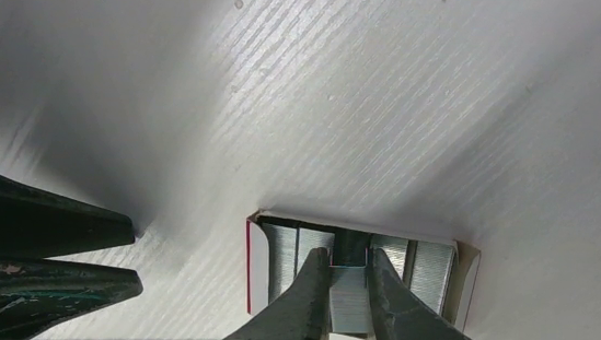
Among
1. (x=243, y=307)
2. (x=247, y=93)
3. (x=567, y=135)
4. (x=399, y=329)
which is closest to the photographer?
(x=399, y=329)

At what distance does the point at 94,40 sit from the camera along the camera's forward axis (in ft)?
0.539

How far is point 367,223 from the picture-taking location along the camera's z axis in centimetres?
15.6

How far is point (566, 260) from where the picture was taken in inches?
5.53

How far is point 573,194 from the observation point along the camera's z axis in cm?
13.4

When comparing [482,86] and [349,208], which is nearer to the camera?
[482,86]

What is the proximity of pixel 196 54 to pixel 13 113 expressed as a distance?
77 millimetres

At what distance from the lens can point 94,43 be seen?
16.5 cm

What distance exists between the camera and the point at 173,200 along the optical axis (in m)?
0.175

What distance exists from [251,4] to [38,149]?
0.099 metres

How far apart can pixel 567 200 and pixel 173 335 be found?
158mm

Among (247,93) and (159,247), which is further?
(159,247)

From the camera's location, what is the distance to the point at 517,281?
0.147 meters

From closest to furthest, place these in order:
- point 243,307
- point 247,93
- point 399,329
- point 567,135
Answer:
point 399,329
point 567,135
point 247,93
point 243,307

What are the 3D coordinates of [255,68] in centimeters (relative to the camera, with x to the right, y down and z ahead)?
(-1.3, -3.1, 15.1)

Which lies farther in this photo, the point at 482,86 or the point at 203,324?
the point at 203,324

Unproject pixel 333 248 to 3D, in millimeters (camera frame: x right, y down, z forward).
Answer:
(11, 27, 159)

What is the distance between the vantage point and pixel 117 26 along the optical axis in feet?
0.526

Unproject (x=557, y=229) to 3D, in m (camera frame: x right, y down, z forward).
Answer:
(0.080, 0.018, 0.138)

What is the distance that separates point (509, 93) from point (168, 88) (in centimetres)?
10.7

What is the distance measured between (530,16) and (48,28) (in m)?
0.150

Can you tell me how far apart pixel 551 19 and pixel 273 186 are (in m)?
0.097

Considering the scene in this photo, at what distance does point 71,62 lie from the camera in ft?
0.556
